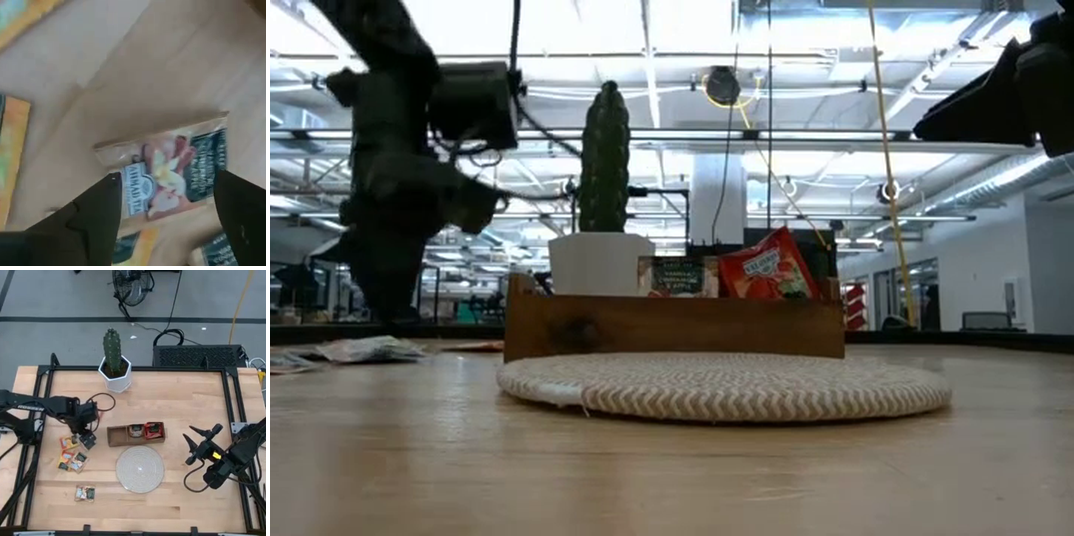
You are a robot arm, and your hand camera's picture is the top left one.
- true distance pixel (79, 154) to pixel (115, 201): 4.4 centimetres
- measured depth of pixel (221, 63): 12.8 centimetres
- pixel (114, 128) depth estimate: 12.6 centimetres
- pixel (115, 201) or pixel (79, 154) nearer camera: Pixel (115, 201)
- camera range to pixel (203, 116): 13.5 centimetres
